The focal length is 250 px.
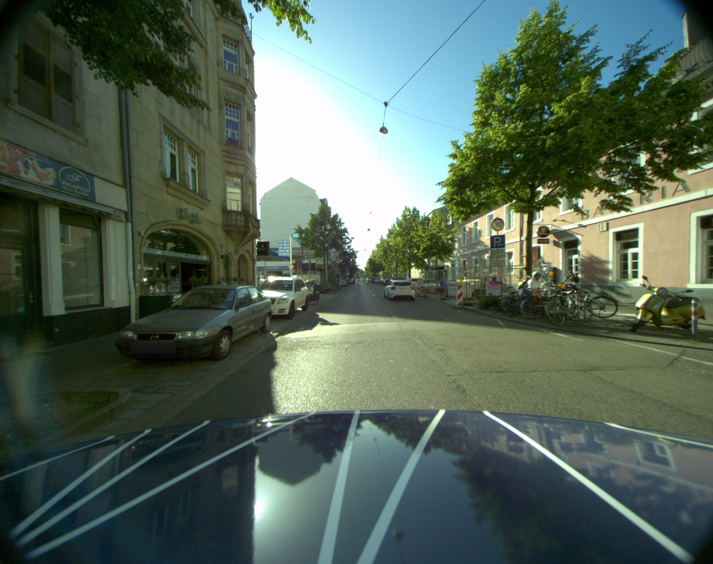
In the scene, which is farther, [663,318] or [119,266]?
[119,266]

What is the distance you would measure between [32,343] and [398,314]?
10264mm

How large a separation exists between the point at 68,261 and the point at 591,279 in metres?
21.6

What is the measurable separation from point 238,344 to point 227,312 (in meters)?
1.22

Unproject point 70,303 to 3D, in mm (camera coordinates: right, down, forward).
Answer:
(-8024, 506, 6987)

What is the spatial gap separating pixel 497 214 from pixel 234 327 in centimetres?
2402

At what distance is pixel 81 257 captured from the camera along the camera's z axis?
6957 millimetres

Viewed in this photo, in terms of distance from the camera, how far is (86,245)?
272 inches

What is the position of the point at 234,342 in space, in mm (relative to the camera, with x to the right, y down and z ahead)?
(-2654, 1248, 5403)

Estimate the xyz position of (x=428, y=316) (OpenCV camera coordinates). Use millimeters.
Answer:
(2896, 1292, 10234)

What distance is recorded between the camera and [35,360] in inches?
204

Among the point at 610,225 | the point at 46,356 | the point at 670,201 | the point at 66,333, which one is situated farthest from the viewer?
the point at 610,225

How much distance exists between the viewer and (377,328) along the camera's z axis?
8036mm

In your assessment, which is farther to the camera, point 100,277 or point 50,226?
point 100,277

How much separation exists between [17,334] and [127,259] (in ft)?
9.19

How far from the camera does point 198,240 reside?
1136cm

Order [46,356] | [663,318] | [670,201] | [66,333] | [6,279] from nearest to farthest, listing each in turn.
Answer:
[46,356]
[66,333]
[663,318]
[6,279]
[670,201]

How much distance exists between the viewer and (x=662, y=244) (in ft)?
33.5

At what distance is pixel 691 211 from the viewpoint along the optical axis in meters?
9.32

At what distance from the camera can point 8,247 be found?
519cm

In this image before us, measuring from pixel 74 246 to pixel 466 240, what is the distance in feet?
101

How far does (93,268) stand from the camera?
6942 mm
